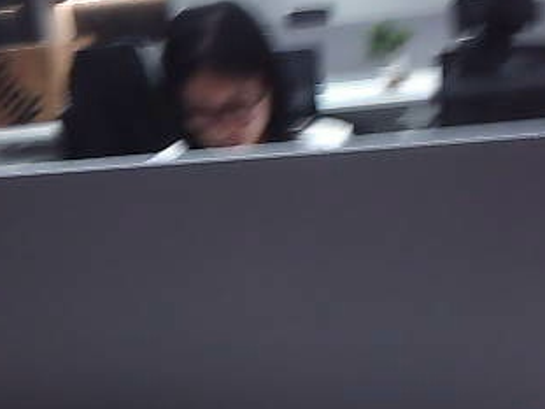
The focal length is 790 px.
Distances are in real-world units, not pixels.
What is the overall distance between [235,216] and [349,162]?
0.117 metres

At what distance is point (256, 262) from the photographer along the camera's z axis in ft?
2.414

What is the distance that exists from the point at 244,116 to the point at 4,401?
64.0 cm

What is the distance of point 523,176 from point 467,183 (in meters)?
0.044

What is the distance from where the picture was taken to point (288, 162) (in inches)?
27.71

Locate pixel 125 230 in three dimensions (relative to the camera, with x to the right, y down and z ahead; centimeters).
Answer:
(-14.2, 2.5, 76.0)

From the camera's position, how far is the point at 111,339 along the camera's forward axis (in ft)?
2.614

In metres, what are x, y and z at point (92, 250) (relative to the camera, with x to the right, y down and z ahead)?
(-0.177, 0.045, 0.774)

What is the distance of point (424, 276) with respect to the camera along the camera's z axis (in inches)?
27.60

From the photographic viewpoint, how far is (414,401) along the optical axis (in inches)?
28.89

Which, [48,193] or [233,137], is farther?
[233,137]

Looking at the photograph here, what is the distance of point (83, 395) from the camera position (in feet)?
2.702

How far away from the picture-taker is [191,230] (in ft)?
2.437

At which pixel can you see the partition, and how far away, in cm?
(163, 301), 77.0 cm

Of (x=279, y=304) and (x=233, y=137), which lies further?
(x=233, y=137)

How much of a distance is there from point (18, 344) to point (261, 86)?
64.9 centimetres

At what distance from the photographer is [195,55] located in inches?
49.54

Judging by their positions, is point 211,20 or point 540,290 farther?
point 211,20
